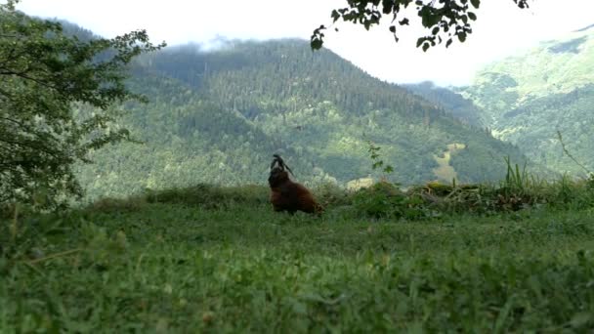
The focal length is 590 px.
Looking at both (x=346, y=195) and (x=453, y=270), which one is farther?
(x=346, y=195)

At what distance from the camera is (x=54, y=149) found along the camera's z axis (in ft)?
42.2

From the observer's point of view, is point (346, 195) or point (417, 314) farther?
point (346, 195)

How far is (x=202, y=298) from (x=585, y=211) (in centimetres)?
1071

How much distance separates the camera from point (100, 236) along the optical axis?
13.3 feet

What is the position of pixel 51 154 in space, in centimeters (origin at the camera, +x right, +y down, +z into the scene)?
(-533, -26, 1273)

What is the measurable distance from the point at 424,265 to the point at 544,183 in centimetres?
1328

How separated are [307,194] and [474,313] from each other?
891cm

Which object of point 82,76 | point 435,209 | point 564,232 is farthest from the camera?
point 435,209

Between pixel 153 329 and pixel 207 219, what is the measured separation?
26.3 feet

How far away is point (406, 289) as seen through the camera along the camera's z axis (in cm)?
378

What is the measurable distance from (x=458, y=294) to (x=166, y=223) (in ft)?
21.1

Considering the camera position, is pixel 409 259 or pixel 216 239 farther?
pixel 216 239

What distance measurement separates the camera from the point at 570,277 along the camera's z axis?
3.83m

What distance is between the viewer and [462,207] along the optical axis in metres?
14.4

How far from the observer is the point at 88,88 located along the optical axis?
1184cm

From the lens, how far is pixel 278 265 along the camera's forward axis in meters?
4.61

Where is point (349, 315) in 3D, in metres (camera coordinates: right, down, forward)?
(0.27, 0.77, 3.02)

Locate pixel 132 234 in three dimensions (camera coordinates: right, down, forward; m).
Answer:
(-1.85, 0.76, 6.60)

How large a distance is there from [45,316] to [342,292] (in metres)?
1.64

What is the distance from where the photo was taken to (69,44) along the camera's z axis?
38.9ft

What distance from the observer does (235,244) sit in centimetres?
624

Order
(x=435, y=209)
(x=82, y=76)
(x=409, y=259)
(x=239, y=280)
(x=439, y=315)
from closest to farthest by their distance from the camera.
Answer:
1. (x=439, y=315)
2. (x=239, y=280)
3. (x=409, y=259)
4. (x=82, y=76)
5. (x=435, y=209)
